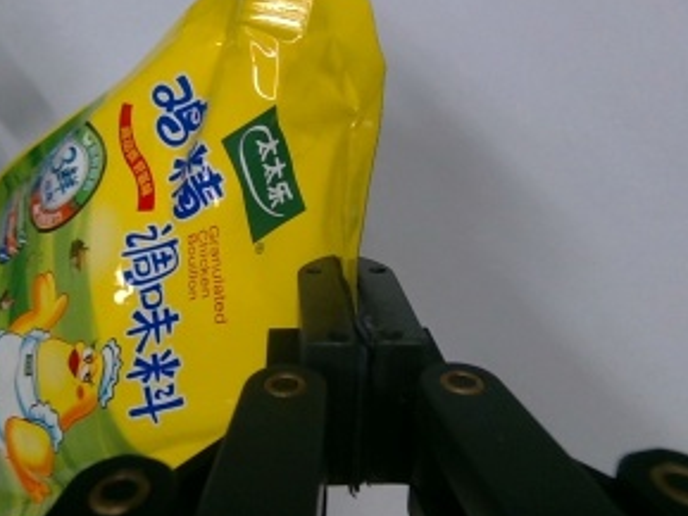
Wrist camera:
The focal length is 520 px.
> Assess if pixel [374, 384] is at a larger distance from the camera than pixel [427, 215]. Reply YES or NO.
NO.
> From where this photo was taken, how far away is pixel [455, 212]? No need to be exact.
20 centimeters.
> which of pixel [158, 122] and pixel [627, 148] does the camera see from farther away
Pixel [627, 148].
